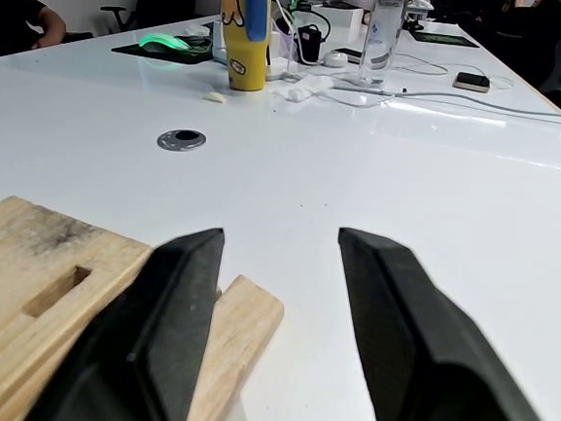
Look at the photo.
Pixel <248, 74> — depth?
Roughly 0.557m.
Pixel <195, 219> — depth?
Roughly 0.258m.
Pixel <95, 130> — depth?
Roughly 0.387m.
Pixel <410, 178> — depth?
Roughly 0.342m.
